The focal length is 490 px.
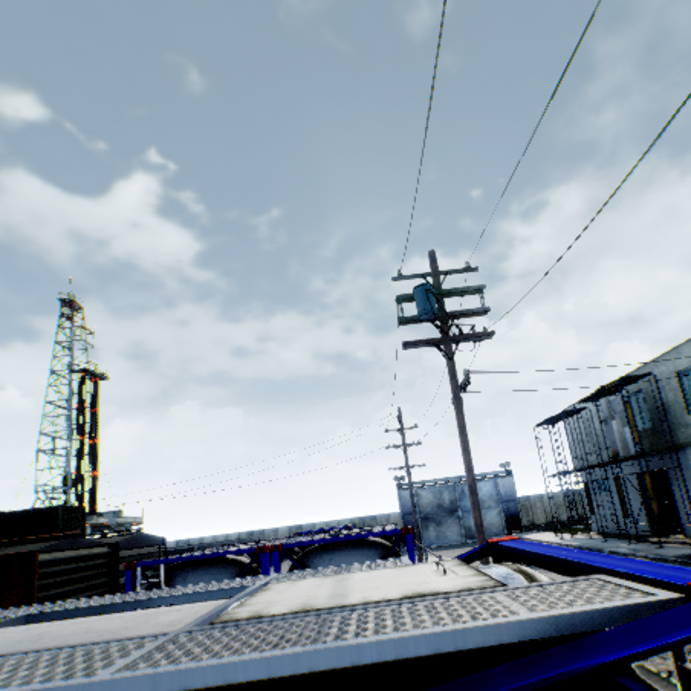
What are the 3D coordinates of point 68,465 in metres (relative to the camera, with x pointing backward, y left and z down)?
(-63.25, 35.36, 15.68)

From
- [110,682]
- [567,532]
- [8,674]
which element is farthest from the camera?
[567,532]

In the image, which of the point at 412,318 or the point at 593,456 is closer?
the point at 412,318

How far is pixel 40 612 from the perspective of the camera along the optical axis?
3.26 metres

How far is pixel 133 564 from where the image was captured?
32.7 ft

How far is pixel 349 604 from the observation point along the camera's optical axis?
1.98m

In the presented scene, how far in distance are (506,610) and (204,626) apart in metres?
1.35

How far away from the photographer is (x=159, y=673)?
4.37ft

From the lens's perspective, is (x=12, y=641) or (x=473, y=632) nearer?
(x=473, y=632)

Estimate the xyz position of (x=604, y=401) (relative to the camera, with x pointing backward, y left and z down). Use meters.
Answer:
(-27.88, -15.30, 3.37)

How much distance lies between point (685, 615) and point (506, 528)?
4939cm

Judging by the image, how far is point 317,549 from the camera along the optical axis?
10.1 metres

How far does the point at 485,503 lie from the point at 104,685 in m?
49.4

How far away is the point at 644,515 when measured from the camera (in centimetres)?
2940

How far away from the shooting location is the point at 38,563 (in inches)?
422

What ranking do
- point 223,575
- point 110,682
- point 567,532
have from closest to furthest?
point 110,682, point 223,575, point 567,532

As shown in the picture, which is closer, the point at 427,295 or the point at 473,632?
the point at 473,632

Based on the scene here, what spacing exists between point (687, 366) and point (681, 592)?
28.4m

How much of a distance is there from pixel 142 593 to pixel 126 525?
65670 mm

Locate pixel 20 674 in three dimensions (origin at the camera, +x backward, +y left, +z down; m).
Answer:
(-1.55, 1.06, 1.08)

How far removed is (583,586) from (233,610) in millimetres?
1558

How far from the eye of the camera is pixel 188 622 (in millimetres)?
2058

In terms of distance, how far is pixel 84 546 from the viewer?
1267 centimetres
